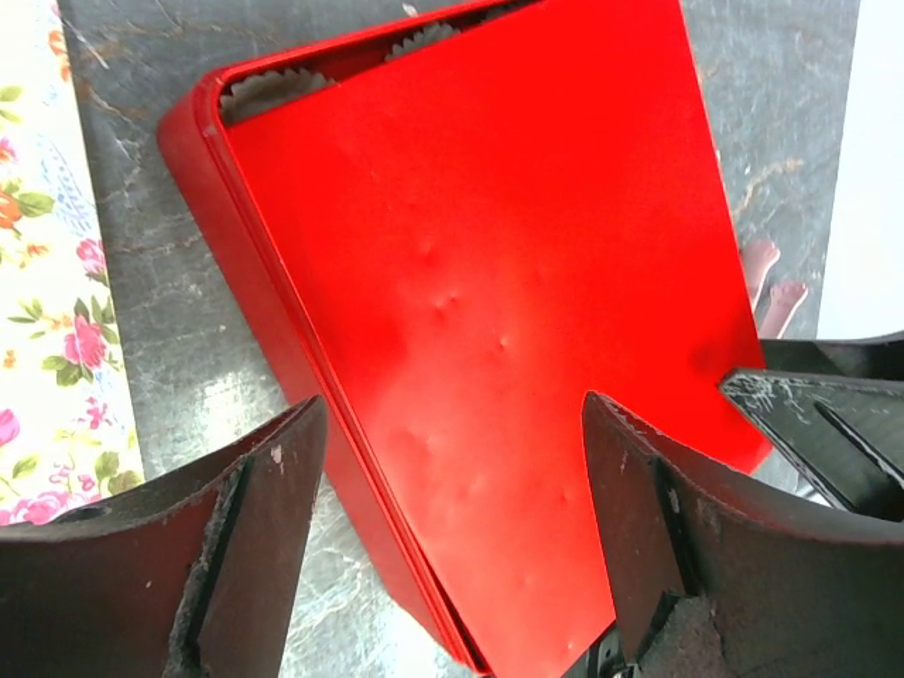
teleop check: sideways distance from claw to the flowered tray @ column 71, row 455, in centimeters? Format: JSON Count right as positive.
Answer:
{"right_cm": -12.7}
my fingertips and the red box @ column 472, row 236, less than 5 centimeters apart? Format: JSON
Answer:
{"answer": false}
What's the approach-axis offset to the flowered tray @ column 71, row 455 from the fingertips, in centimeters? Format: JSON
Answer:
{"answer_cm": 0.6}
